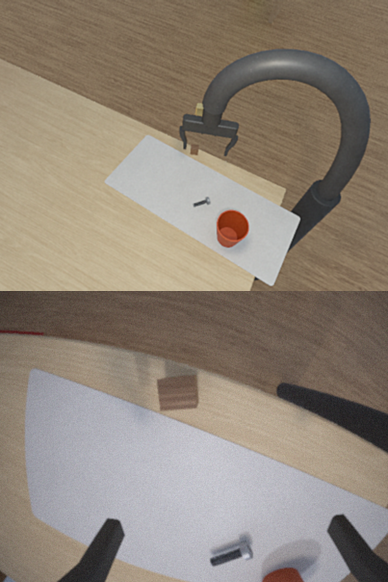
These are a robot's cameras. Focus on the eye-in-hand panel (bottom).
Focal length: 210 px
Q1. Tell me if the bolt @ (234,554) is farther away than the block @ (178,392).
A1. yes

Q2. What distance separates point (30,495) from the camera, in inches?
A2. 8.5 inches.

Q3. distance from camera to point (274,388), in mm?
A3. It's about 982 millimetres away.

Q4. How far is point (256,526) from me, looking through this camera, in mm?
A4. About 199 millimetres from the camera.

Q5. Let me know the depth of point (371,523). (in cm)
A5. Approximately 19.2 centimetres.

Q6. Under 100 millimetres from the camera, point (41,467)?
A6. no

